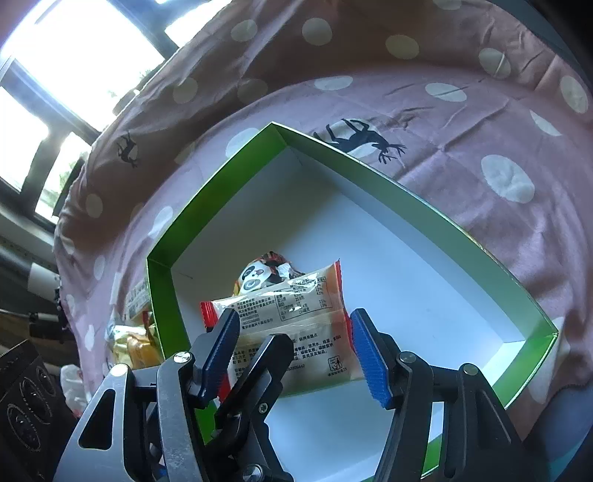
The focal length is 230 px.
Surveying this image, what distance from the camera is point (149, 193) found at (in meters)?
0.46

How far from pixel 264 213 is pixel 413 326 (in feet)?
0.61

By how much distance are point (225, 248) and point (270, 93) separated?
0.33m

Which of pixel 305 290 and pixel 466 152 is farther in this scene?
pixel 466 152

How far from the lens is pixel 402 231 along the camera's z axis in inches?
6.18

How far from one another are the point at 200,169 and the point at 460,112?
0.43 meters

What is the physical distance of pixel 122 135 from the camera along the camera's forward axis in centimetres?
39.4

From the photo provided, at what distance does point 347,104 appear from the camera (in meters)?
0.28

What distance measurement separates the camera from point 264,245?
23.3 cm

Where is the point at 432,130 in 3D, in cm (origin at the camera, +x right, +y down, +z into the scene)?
(16.4, -14.7, 20.7)

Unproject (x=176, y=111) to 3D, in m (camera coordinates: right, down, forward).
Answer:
(-0.268, -0.325, 0.396)

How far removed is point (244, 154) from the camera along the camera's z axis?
20.7 centimetres

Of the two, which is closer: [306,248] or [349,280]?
[349,280]

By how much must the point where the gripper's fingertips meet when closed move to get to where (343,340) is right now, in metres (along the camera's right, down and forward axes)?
(0.024, 0.008, -0.018)

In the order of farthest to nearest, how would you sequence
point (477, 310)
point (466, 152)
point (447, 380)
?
point (466, 152), point (477, 310), point (447, 380)

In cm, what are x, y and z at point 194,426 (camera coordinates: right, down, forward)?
(-2.8, 4.9, 4.6)

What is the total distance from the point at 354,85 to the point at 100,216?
690 millimetres

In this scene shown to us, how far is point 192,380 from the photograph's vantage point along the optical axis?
2.66 inches

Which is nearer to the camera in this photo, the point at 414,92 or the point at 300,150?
the point at 300,150

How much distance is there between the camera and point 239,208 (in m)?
0.24

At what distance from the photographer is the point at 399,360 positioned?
72 millimetres

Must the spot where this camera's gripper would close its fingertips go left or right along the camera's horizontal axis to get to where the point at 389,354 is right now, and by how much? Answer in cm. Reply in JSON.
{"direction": "right", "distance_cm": 3.5}

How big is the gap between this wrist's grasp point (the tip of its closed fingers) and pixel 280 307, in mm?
14

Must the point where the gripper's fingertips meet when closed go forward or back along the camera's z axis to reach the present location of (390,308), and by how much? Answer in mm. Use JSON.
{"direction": "forward", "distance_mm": 27}

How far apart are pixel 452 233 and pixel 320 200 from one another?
144 millimetres

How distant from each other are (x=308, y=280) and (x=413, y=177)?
0.507 feet

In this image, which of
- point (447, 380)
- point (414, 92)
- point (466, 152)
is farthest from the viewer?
point (414, 92)
